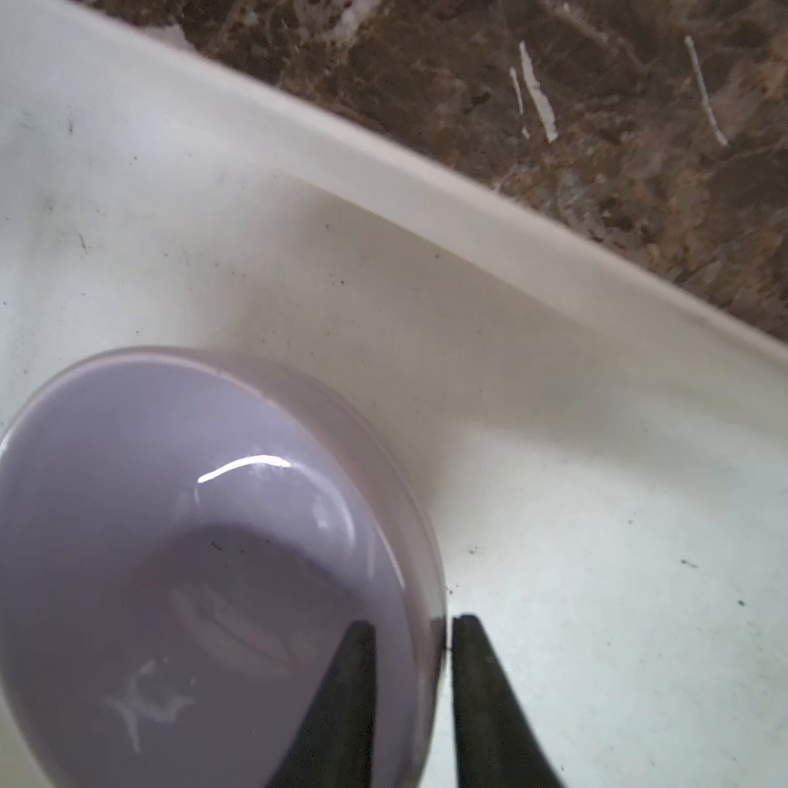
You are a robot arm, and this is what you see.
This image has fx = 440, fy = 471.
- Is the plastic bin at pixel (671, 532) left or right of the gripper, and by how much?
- Roughly 7.4 centimetres right for the plastic bin at pixel (671, 532).
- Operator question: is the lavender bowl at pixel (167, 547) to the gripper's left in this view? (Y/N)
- Y
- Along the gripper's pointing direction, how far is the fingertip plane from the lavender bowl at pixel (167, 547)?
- The lavender bowl at pixel (167, 547): 3.7 centimetres.
